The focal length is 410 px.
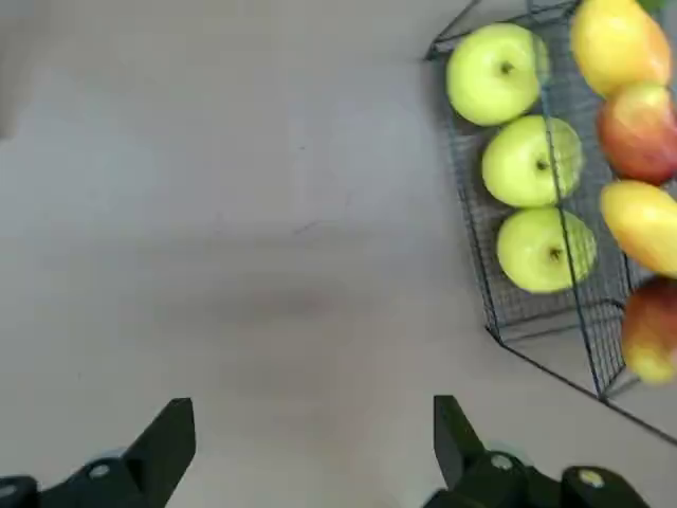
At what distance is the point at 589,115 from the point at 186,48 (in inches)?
21.49

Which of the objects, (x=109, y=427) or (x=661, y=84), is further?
(x=109, y=427)

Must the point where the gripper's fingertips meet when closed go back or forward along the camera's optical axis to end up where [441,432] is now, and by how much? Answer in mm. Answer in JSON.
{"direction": "back", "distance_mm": 26}

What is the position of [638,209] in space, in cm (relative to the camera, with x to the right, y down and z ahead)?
(26.5, -4.2, 36.0)

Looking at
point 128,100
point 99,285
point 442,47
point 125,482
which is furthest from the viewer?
point 99,285

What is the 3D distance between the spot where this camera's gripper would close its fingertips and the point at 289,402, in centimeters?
51.5

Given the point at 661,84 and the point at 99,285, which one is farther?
the point at 99,285

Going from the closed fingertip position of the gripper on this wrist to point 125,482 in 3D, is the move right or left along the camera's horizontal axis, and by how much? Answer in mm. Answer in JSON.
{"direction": "left", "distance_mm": 40}

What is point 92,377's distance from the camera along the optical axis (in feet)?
2.132

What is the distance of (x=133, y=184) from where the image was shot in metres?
0.598

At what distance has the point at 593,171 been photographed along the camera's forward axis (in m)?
0.525

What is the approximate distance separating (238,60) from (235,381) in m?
0.471

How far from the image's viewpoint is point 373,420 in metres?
0.631

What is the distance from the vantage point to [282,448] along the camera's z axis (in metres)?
0.648

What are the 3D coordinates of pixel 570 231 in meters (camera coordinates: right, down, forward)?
(0.271, -0.029, 0.477)

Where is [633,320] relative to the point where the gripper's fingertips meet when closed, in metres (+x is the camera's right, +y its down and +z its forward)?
(0.288, 0.007, 0.231)

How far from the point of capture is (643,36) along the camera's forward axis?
33.2 centimetres

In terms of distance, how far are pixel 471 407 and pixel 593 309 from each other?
0.226 metres

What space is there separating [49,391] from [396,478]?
0.576 metres

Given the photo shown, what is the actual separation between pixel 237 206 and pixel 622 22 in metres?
0.475

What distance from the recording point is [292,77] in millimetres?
560

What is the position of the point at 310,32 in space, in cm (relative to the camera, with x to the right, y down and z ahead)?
(-4.0, -30.2, 54.9)

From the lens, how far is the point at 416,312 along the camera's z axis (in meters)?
0.600

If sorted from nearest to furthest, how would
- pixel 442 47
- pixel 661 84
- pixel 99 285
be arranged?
pixel 661 84, pixel 442 47, pixel 99 285

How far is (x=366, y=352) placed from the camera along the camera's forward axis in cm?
61.5

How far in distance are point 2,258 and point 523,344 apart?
79.9 cm

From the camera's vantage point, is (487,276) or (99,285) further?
(99,285)
